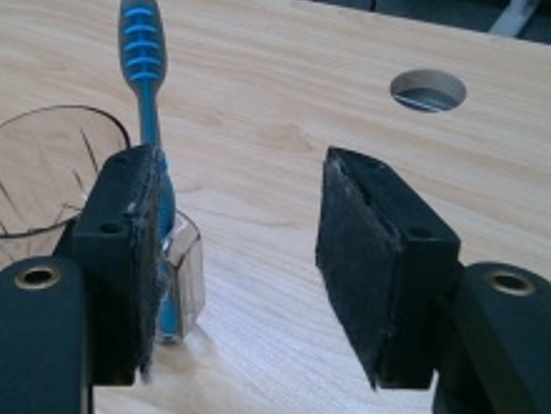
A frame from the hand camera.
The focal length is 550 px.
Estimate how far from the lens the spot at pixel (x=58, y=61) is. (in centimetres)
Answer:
44.9 centimetres from the camera.
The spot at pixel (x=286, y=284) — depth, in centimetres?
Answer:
Around 29.2 centimetres.
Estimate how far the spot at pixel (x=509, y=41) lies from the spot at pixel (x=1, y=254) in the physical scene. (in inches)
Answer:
Somewhere around 15.3 inches.
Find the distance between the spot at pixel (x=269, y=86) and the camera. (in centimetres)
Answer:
It's 40.8 centimetres away.
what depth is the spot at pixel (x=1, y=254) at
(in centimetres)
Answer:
Roughly 19.7 centimetres from the viewpoint.
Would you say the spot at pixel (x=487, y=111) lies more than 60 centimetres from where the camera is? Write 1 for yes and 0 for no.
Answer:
0
